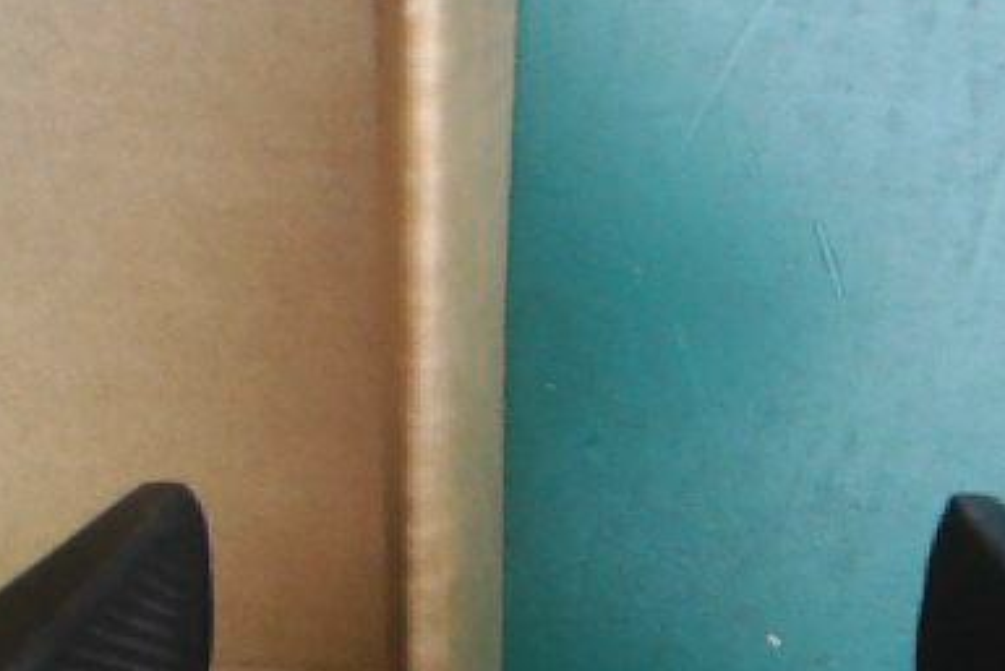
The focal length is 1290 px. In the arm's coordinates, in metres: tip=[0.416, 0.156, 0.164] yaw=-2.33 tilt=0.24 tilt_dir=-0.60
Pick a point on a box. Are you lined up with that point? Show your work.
Box: at (118, 9)
Where the gripper would land: (579, 386)
Offset right in the image ≈ -0.071 m
Offset up in the image ≈ 0.056 m
Image right, in the arm's axes = (cos(yaw), sin(yaw)) = (cos(-2.33), sin(-2.33)) = (-0.688, -0.725)
Image up, in the arm's axes = (-sin(yaw), cos(yaw)) = (0.725, -0.688)
Move = offset right * image right + offset up * image up = -0.071 * (-0.688, -0.725) + 0.056 * (0.725, -0.688) = (0.089, 0.013) m
New position = tip + move = (0.416, 0.156) + (0.089, 0.013) = (0.505, 0.169) m
Distance to move = sqrt(0.089^2 + 0.013^2) = 0.090 m
Lined up (within 0.02 m)? 0.090 >= 0.02, so no
